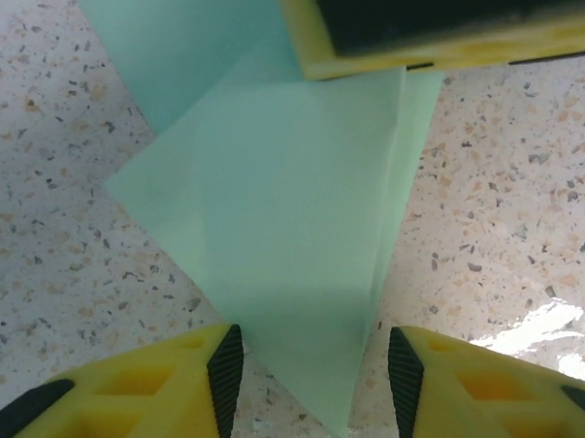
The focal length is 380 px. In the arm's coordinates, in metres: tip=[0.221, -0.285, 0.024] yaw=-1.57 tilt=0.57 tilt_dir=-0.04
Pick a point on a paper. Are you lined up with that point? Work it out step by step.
Paper: pixel (281, 224)
Spot straight below the gripper: (314, 328)
Offset right in the picture ≈ -0.010 m
Offset up in the picture ≈ 0.030 m
Picture right, in the arm's axes = (cos(yaw), sin(yaw)) = (cos(-1.57), sin(-1.57)) = (0.001, -1.000)
Picture up, in the arm's axes = (-sin(yaw), cos(yaw)) = (1.000, 0.001)
Move = offset right * picture right + offset up * picture up = -0.010 * (0.001, -1.000) + 0.030 * (1.000, 0.001) = (0.030, 0.010) m
Target = tip + move = (0.221, -0.285) + (0.030, 0.010) = (0.251, -0.275) m
Distance to move = sqrt(0.030^2 + 0.010^2) = 0.032 m
Lined up (within 0.02 m)? 0.032 >= 0.02, so no
